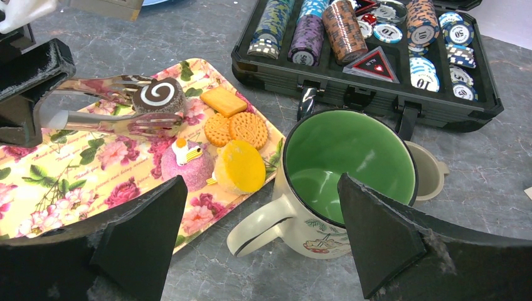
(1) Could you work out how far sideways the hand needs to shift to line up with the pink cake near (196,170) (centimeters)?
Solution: left 6.7 centimeters
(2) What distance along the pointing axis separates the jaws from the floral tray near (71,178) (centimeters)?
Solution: approximately 7.9 centimeters
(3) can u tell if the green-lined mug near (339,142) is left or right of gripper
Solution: right
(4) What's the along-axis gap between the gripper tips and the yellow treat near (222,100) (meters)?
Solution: approximately 0.180 meters
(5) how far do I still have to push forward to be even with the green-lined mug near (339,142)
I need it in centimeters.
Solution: approximately 8.6 centimeters
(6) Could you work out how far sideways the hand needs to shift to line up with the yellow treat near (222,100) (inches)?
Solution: left 2.0 inches
